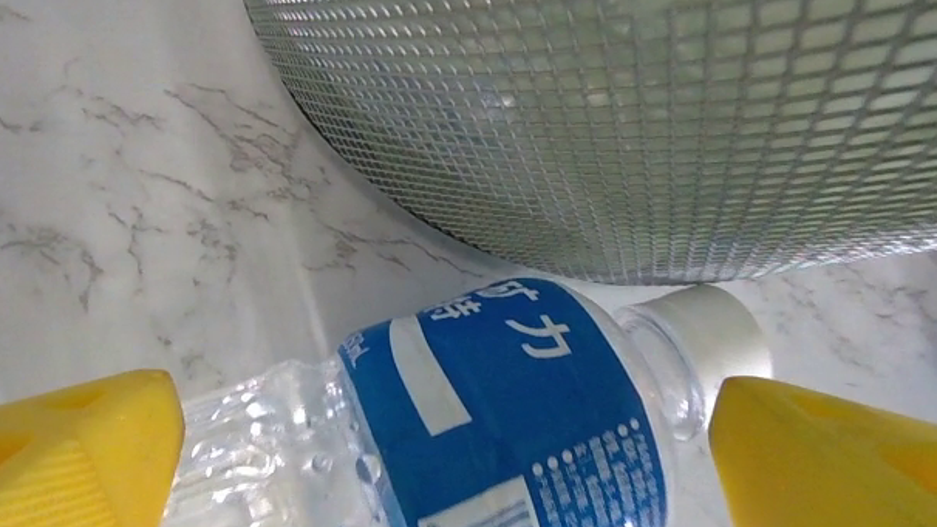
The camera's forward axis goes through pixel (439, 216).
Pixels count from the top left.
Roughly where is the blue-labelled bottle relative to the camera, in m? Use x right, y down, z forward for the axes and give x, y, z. (0.007, 0.037, 0.099)
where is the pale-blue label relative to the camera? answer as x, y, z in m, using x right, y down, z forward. (0.010, 0.032, 0.103)
